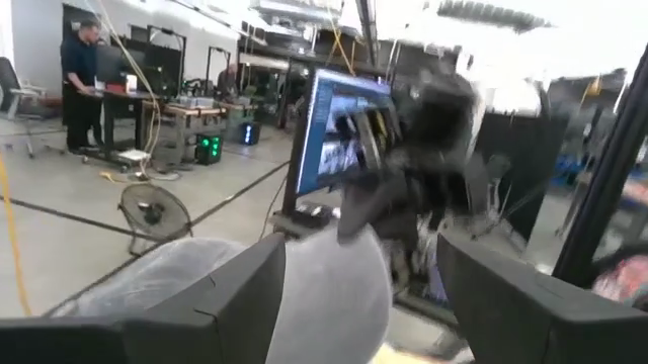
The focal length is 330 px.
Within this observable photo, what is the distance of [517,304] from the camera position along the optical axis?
0.067 metres

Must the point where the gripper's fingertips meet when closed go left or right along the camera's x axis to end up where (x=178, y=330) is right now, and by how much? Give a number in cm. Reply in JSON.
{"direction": "left", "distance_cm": 3.1}

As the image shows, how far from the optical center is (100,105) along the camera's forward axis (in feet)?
12.879

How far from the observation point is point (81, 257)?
2343mm

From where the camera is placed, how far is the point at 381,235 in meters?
0.271

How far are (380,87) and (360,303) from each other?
4.261 ft

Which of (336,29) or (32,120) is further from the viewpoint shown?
(336,29)

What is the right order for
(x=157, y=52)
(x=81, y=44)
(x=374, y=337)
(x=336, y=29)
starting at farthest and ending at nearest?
1. (x=336, y=29)
2. (x=157, y=52)
3. (x=81, y=44)
4. (x=374, y=337)

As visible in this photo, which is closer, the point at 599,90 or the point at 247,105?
the point at 599,90

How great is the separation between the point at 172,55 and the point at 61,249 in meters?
3.123

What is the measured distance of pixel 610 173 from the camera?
20.31 inches

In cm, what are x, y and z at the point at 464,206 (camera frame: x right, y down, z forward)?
(12.0, 1.9, 28.6)

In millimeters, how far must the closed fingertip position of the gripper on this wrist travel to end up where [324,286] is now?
114

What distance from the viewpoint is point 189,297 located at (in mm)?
64

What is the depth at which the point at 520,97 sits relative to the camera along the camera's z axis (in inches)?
177.50

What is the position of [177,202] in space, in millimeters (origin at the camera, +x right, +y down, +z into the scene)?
(-1127, 131, 2476)

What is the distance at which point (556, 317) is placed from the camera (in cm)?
5.7

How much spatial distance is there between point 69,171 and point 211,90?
239.5 cm

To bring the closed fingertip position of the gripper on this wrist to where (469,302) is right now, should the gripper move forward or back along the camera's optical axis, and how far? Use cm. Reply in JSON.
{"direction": "back", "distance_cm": 2.4}

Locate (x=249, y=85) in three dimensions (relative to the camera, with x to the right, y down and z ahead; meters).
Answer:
(-1.339, -1.742, 5.699)

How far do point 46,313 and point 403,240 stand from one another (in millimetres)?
2331

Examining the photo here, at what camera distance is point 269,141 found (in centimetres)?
621.9

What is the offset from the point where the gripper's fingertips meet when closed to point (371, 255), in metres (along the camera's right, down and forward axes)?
(0.021, 0.030, 0.118)

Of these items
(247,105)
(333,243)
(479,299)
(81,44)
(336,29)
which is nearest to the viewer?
(479,299)

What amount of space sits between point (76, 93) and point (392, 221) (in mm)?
4873

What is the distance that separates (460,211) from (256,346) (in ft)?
0.829

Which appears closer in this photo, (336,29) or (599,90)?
(599,90)
